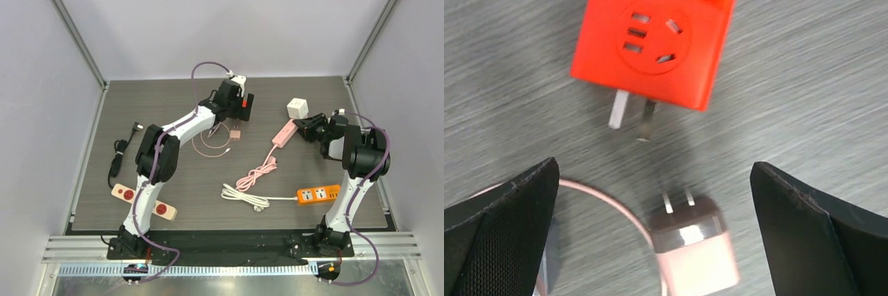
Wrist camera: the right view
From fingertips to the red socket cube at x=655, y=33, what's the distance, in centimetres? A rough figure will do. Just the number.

6

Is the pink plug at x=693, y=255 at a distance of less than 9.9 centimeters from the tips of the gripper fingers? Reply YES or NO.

YES

